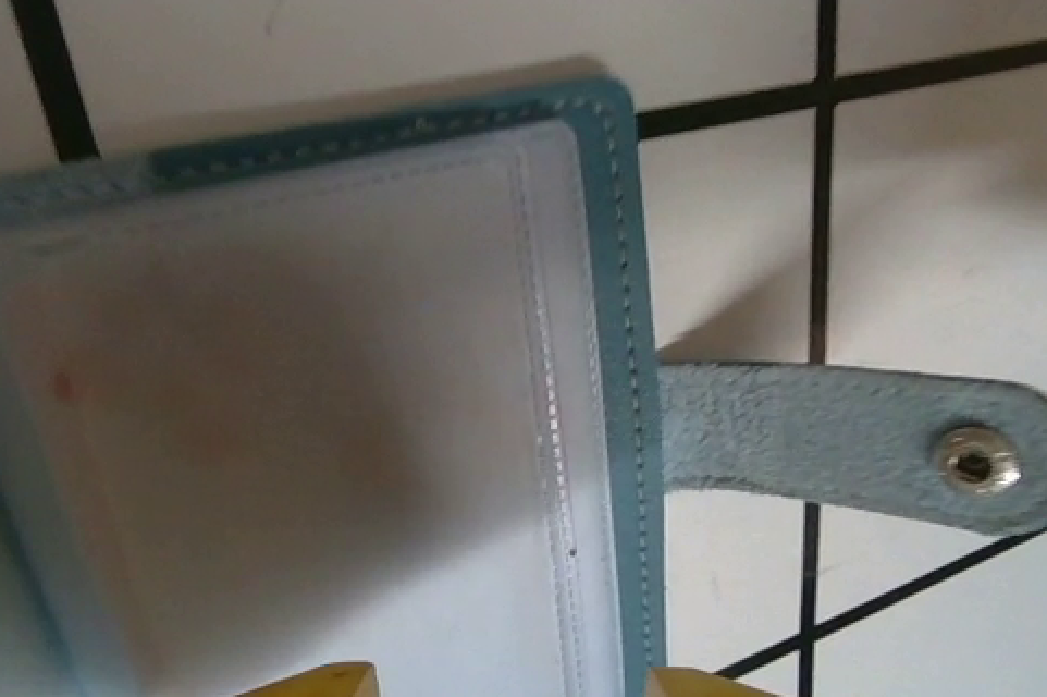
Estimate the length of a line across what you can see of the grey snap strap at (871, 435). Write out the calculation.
Real size ≈ 2.0 cm
Endpoints: (864, 509), (877, 372)
Size in pixels = √((877 − 864)² + (509 − 372)²) = 138 px
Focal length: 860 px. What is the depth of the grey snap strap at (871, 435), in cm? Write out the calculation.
Depth = focal length × real size ÷ size in pixels = 860 × 2.0 ÷ 138 = 12.5 cm
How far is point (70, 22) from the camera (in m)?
0.084
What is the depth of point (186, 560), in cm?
10.0
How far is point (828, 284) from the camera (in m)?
0.137
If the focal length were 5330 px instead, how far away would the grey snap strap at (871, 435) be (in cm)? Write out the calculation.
Depth = focal length × real size ÷ size in pixels = 5330 × 2.0 ÷ 138 = 77.2 cm
